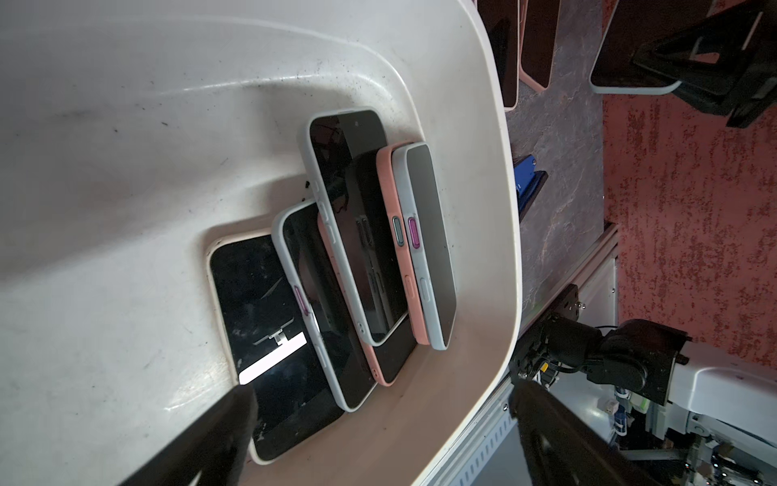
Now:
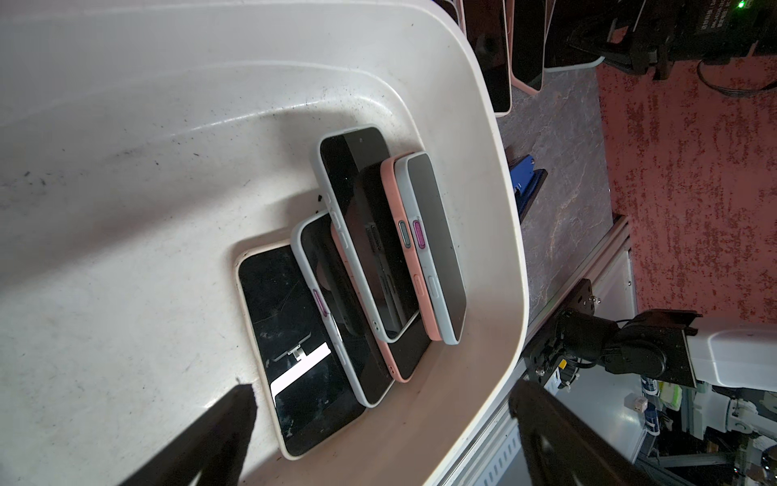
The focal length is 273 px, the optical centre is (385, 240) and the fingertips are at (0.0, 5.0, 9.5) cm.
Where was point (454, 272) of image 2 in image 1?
[446, 273]
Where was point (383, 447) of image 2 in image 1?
[361, 454]
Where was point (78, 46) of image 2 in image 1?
out of view
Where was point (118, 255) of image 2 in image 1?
[65, 235]
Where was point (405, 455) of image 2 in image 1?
[384, 463]
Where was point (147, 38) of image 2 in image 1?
out of view
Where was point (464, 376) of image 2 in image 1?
[449, 382]
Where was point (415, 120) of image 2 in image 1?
[417, 107]
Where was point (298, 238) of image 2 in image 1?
[280, 228]
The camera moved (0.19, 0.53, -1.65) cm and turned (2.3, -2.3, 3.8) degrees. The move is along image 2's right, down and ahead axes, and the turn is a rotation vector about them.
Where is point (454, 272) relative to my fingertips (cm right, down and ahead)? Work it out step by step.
Match in image 1: (446, 273)
Lens distortion: small
With the camera's turn undone = (446, 273) rotated by (-2.3, 2.3, -3.8) degrees = (460, 280)
Parallax in y = 280 − 272 = 8 px, too small to triangulate
Depth ≈ 26.6 cm
Right of the camera ≈ 6.7 cm
Down from the camera ≈ 2.9 cm
Offset = (right, down, depth) − fingertips = (6.7, 2.9, 26.6) − (0.0, 5.0, 9.5) = (6.7, -2.1, 17.1) cm
Would closing now pinch that exact spot? no
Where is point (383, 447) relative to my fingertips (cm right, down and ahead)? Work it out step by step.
Match in image 1: (361, 454)
Lens distortion: small
With the camera's turn undone = (361, 454) rotated by (-2.3, 2.3, -3.8) degrees = (386, 473)
Parallax in y = 473 − 447 = 26 px
Pixels from centre = 473 − 240 = 233 px
Depth = (focal length × move down − pixels from centre × move ahead) ÷ parallax = (273 × 0.53 − 233 × (-1.65)) ÷ 26 = (144.69 − (-384.45)) ÷ 26 = 529.14 ÷ 26 = 20.4 cm
Right of the camera ≈ -0.1 cm
Down from the camera ≈ 14.5 cm
Offset = (right, down, depth) − fingertips = (-0.1, 14.5, 20.4) − (0.0, 5.0, 9.5) = (-0.1, 9.5, 10.9) cm
Would closing now pinch that exact spot? no
